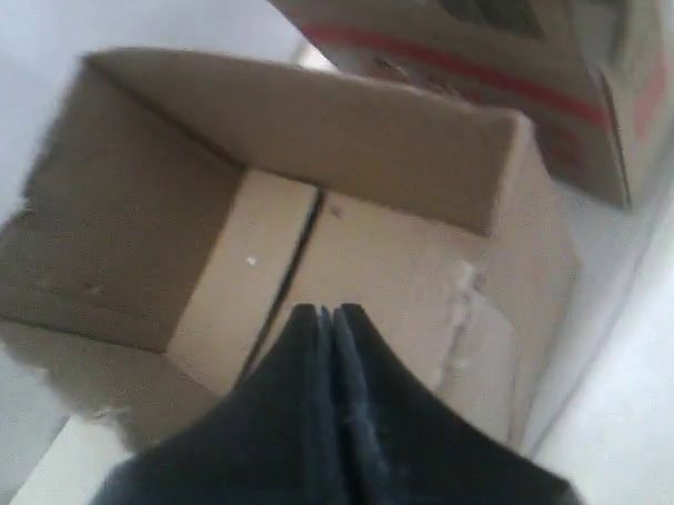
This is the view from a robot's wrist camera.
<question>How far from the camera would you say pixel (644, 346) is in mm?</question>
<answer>345</answer>
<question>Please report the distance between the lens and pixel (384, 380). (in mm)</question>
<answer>86</answer>
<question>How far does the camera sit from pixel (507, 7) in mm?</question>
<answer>224</answer>
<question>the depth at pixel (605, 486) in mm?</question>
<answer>336</answer>
